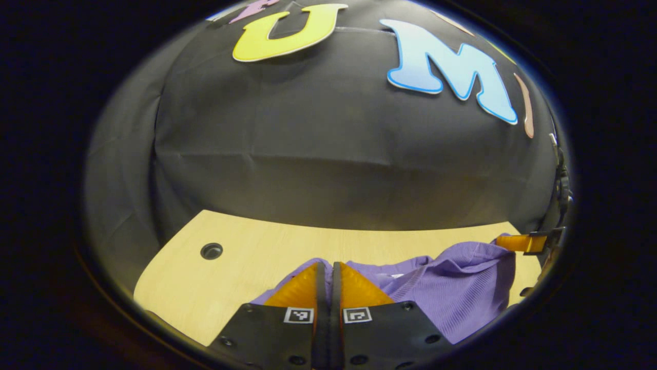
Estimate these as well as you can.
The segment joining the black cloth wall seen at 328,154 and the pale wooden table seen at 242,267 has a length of 30.8 cm.
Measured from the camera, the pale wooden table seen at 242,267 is 25.1 cm away.
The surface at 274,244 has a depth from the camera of 32.6 cm.
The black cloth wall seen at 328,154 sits 32.2 cm from the camera.
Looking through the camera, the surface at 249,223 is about 38.3 cm away.
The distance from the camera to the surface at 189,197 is 45.7 cm.
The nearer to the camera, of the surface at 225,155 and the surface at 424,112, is the surface at 424,112.
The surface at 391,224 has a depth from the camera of 38.4 cm.
